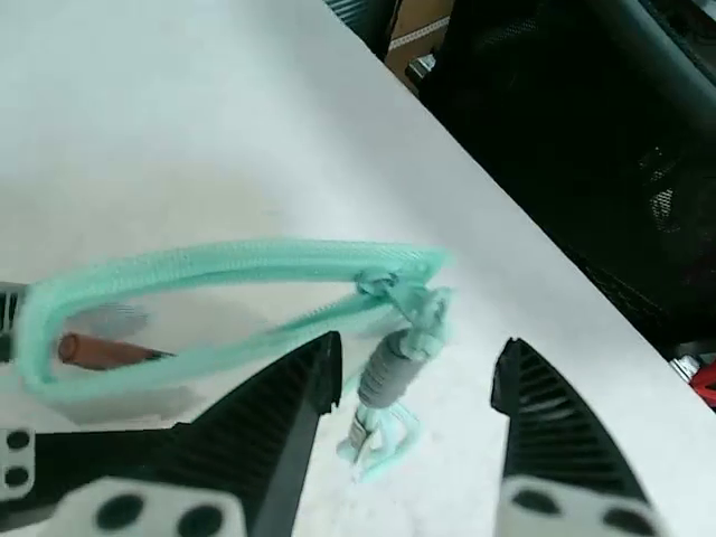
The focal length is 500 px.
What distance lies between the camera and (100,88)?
0.380 m

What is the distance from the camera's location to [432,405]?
0.361 metres

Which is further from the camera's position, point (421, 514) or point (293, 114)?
point (293, 114)

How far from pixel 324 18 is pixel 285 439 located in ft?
1.555

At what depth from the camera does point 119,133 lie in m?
0.370

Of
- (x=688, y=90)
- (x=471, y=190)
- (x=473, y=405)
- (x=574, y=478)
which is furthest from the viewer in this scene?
(x=471, y=190)

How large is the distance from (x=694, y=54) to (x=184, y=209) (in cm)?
34.5

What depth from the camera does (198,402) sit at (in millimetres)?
315

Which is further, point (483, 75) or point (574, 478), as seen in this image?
point (483, 75)

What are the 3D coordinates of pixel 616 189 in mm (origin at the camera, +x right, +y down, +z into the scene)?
(226, -72, 460)

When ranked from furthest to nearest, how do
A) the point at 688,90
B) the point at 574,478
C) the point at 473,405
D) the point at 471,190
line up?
the point at 471,190 → the point at 473,405 → the point at 688,90 → the point at 574,478

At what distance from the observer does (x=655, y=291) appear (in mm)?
510

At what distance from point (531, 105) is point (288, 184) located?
0.255 meters

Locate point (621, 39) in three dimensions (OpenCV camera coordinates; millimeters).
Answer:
(160, -145, 321)

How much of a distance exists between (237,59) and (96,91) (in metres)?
0.115

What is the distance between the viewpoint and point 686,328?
514 mm

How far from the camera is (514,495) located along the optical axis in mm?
79

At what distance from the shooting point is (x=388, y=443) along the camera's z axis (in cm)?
34.1

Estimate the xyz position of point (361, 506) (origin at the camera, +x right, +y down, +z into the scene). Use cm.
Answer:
(-0.4, 14.9, 31.9)

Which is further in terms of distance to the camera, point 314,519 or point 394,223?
point 394,223

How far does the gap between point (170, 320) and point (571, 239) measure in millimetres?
411

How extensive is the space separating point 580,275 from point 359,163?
22.1 cm

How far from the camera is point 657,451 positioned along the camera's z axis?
1.333 feet
